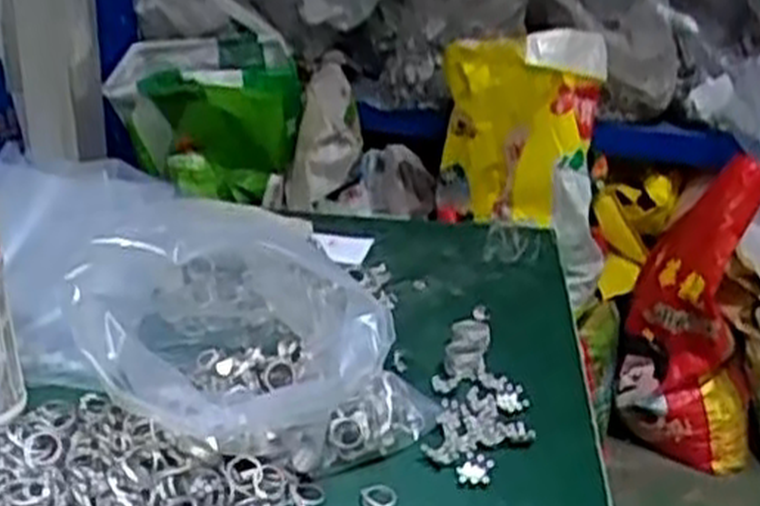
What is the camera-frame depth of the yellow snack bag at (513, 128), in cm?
169.6
